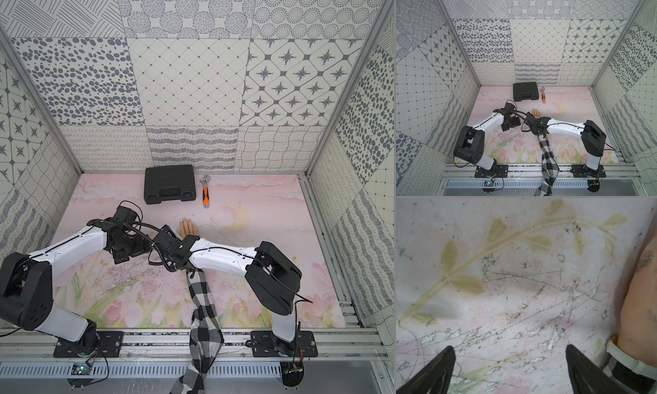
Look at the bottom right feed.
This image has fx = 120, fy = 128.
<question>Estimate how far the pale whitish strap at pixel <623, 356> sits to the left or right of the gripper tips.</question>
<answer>15.7 cm to the right</answer>
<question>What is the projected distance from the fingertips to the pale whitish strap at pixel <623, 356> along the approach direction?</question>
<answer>about 4.2 cm</answer>
